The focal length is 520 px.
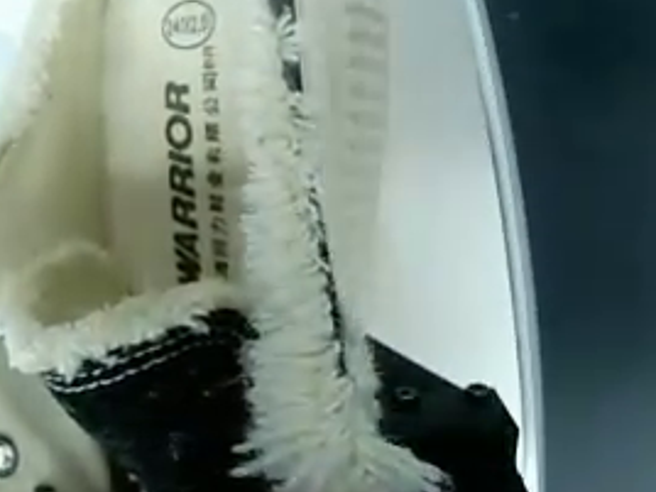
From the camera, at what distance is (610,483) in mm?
204

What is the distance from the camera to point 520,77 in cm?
19.6

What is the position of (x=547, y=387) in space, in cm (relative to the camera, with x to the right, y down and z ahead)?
(9.5, 6.6, 21.0)

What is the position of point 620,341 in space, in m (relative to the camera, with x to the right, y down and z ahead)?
(0.125, 0.046, 0.196)

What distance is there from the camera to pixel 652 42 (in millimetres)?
174

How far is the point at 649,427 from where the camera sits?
0.641ft

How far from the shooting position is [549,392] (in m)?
0.210

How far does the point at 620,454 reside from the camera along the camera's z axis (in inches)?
7.93

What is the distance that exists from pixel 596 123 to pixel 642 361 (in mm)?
106

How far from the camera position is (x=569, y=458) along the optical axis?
210mm

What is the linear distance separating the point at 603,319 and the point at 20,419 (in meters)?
0.209

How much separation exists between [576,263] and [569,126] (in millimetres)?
57

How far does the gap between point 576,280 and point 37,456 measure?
0.199 meters

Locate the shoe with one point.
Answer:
(201, 123)

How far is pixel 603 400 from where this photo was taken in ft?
0.662
